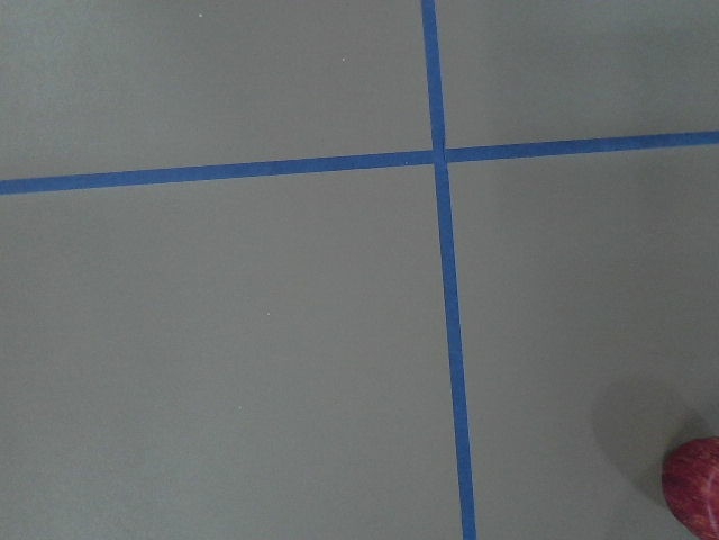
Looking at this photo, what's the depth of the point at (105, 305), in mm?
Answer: 360 mm
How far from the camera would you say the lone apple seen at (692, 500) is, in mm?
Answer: 357 mm
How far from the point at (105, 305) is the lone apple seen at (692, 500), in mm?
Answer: 427 mm
